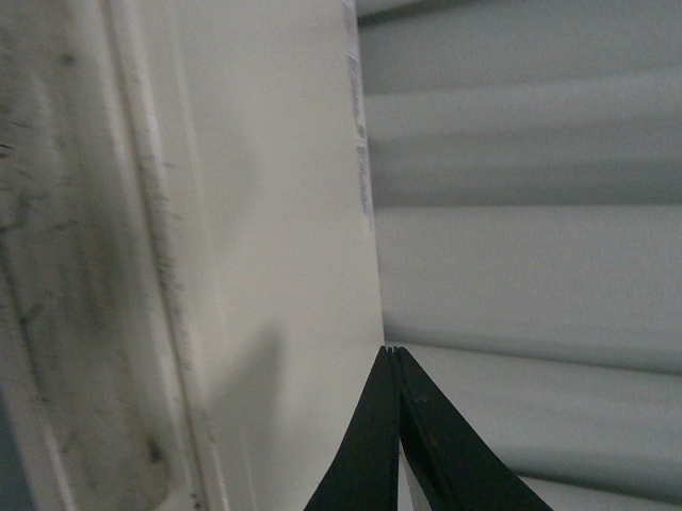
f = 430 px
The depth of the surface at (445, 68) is 27.5 cm.
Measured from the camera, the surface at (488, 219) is 27.0 cm away.
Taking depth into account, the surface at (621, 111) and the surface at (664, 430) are 19.6 cm apart.
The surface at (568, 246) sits 25.3 cm from the camera.
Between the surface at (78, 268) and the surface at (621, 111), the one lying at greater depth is the surface at (621, 111).
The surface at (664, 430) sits 26.2 cm from the camera.
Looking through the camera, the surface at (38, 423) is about 8.8 cm away.
